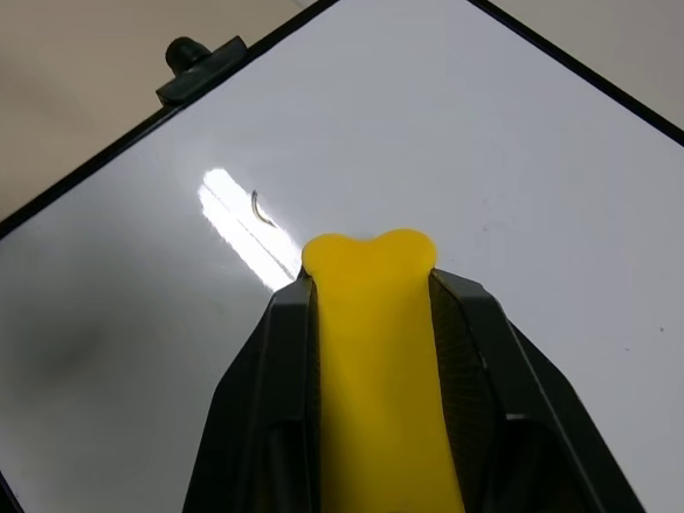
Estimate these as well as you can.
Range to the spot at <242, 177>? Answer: Looks like 13.0 centimeters.
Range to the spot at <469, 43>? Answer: Looks like 15.0 centimeters.
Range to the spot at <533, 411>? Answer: Looks like 6.2 centimeters.
